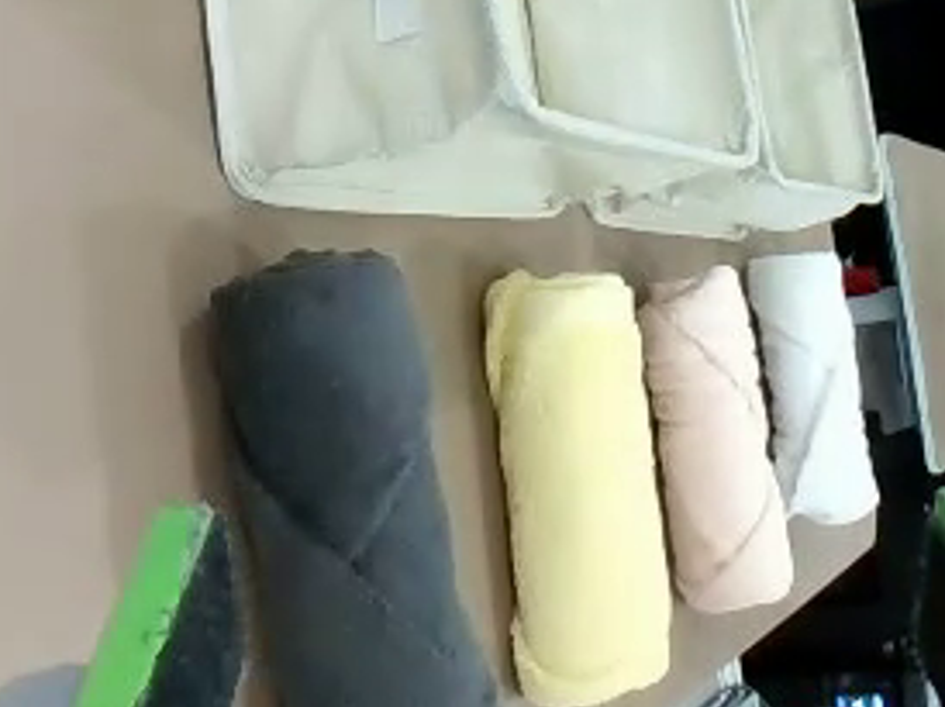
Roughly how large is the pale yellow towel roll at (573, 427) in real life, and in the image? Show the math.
Physical span ≈ 20.8 cm
Endpoints: (560, 276), (598, 702)
Apparent span = √((598 − 560)² + (702 − 276)²) = 428 px
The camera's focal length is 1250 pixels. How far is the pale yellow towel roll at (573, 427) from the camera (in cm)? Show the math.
Distance = focal length × physical span ÷ apparent span = 1250 × 20.8 ÷ 428 = 60.7 cm
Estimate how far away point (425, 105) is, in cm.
45.6
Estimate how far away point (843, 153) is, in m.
0.958
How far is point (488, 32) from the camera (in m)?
0.434
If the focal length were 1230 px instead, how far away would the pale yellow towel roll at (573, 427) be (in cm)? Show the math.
Distance = focal length × physical span ÷ apparent span = 1230 × 20.8 ÷ 428 = 59.8 cm
